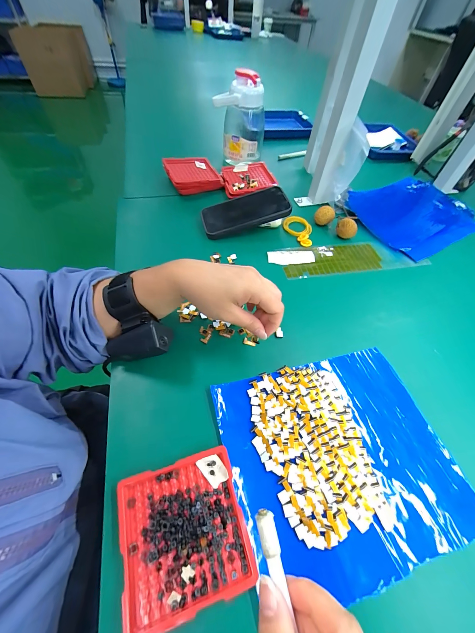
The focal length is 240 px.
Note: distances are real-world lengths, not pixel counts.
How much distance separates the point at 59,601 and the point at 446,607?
0.313m

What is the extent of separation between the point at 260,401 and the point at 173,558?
0.148 meters

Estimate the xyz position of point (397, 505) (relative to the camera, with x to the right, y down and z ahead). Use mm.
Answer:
(151, 178, 229)

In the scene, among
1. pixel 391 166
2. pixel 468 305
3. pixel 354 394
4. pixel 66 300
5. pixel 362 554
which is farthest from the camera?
pixel 391 166

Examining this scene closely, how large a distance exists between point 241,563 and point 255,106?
0.740 m

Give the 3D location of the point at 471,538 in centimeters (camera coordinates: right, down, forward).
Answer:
(21.0, 19.9, 21.8)

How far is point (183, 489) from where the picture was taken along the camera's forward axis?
0.733 feet

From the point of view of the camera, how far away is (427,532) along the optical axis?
22.0 cm

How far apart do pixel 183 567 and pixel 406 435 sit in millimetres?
250

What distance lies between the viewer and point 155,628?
0.173 meters

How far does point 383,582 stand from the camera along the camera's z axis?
7.86 inches

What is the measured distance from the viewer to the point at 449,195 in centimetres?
58.6

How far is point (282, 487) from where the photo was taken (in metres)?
0.231

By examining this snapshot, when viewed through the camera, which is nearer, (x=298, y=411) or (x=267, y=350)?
(x=298, y=411)

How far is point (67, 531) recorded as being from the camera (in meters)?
0.219

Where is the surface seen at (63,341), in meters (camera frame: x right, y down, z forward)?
(-0.182, 0.026, 0.255)

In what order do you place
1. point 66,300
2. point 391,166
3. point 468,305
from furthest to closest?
point 391,166 → point 468,305 → point 66,300

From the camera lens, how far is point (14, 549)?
0.162 metres

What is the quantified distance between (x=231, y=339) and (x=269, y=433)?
0.397 ft

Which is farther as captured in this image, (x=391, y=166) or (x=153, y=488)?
(x=391, y=166)

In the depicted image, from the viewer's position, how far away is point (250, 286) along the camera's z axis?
0.236 meters

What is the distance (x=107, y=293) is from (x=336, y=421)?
284 millimetres
